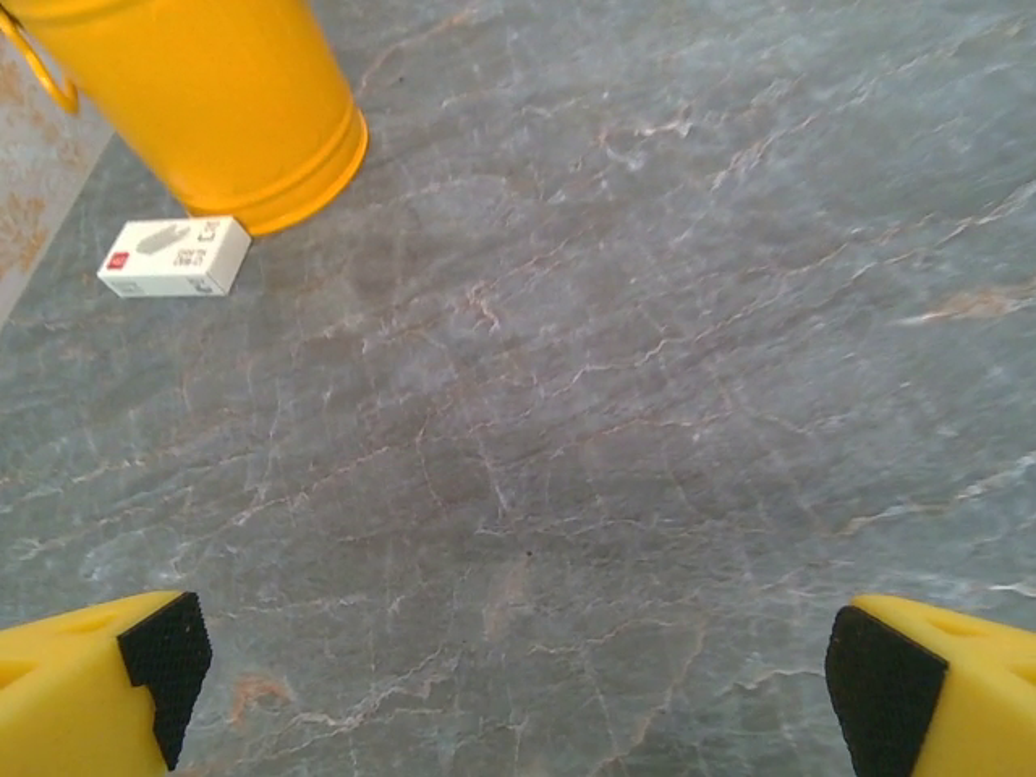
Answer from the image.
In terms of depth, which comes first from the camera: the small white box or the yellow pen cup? Out of the small white box and the yellow pen cup, closest to the camera is the yellow pen cup.
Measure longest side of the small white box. From one end to the other, the small white box is roughly 5.8cm.
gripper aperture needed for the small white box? The width across the small white box works out to 3.4cm.
